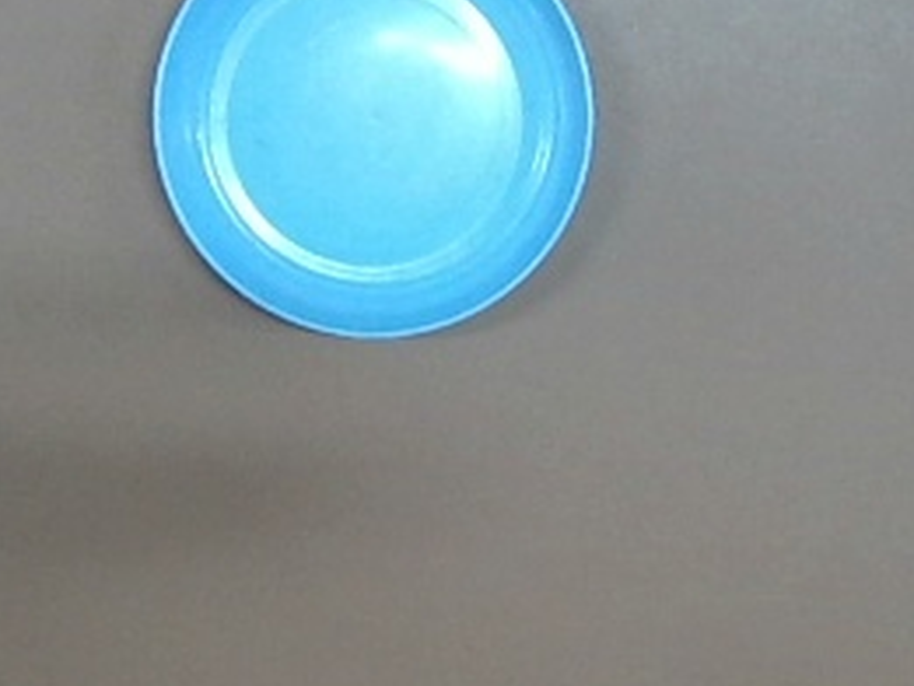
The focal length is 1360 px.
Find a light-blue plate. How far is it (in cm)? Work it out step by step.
Pixel: (369, 82)
Edges: (155, 117), (593, 117)
Size in the image = 593 − 155 = 438 px
Physical size ≈ 19.9 cm
Depth = focal length × physical size / size in the image = 1360 × 19.9 / 438 = 61.8 cm
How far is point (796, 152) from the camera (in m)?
0.634
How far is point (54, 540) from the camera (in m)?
0.660
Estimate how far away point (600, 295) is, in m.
0.643
